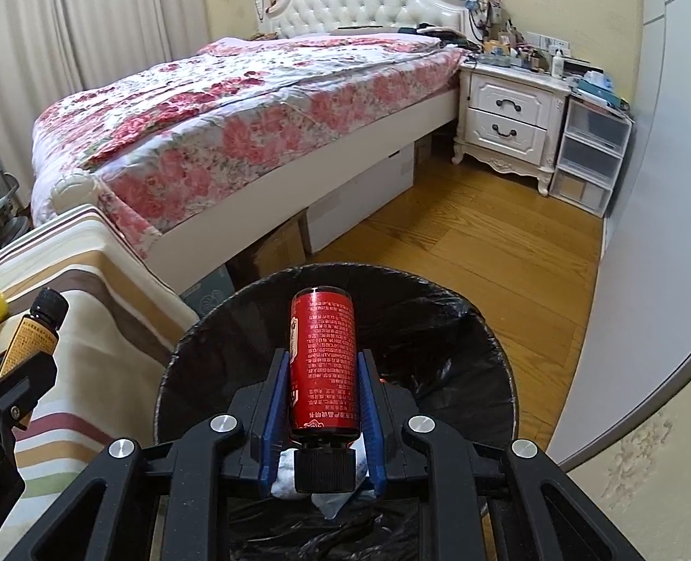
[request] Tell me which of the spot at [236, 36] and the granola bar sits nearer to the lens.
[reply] not in the image
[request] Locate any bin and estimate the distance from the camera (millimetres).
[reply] [489, 340], 241 mm
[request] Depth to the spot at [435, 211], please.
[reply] 1335 mm
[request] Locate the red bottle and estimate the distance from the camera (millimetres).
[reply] [322, 368], 103 mm
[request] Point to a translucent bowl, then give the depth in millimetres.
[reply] no translucent bowl in this image
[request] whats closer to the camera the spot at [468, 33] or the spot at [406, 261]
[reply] the spot at [406, 261]
